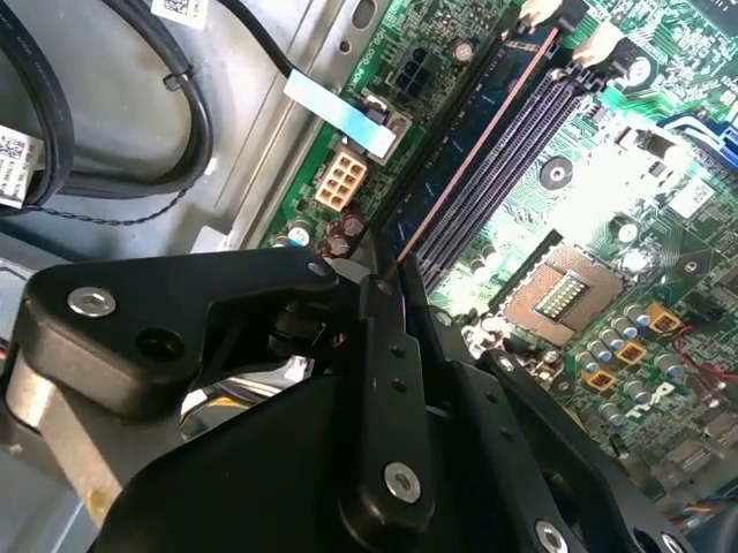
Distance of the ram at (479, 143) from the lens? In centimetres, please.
13.7 cm
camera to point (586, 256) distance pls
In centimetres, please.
18.0 cm
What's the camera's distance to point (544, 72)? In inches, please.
5.6 in
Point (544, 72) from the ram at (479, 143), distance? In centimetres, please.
3.3 cm
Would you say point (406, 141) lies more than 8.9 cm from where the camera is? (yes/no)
yes
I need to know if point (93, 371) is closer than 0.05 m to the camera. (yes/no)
no
